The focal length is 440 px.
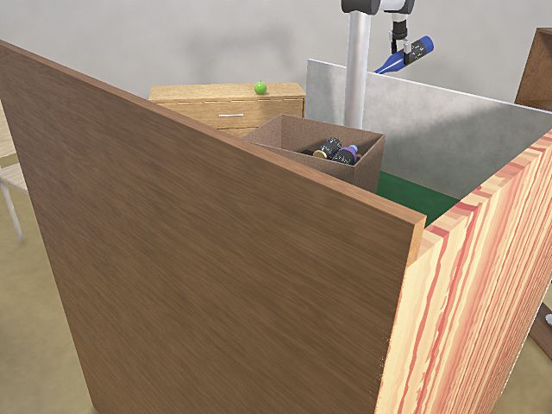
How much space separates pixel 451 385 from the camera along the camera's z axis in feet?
2.579

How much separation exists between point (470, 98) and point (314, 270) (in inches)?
47.53

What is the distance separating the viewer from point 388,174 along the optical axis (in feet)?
5.634

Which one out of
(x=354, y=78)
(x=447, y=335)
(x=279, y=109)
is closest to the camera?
(x=447, y=335)

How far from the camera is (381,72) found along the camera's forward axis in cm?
196.7

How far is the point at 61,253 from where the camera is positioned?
1195 mm

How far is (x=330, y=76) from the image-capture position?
178.9 cm

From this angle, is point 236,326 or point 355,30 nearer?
point 236,326

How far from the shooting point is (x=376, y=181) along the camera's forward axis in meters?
1.545

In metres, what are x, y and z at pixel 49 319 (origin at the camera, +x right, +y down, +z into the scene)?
(-1.064, 0.529, 2.070)

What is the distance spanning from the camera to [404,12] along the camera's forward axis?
5.661 ft

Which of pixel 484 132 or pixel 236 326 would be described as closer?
pixel 236 326

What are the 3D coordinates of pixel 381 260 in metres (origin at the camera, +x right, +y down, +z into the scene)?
(0.095, 0.048, 0.395)

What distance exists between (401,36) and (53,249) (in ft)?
5.069

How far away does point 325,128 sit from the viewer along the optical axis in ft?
5.173

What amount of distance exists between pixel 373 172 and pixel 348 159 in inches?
6.16

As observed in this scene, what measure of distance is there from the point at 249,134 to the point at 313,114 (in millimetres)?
547
